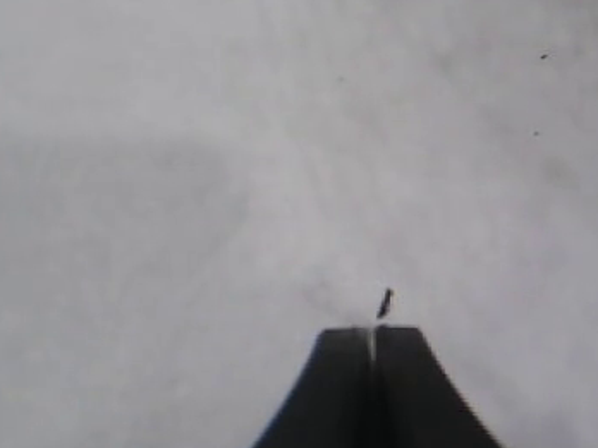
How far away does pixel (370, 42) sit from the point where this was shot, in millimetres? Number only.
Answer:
218
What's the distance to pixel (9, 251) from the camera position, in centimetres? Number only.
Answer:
17.2
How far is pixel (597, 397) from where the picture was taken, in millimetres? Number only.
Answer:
196
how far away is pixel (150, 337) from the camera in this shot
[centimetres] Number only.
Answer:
17.3
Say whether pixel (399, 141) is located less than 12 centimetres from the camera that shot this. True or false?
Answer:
false
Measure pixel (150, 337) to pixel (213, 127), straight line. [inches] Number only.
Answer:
2.0
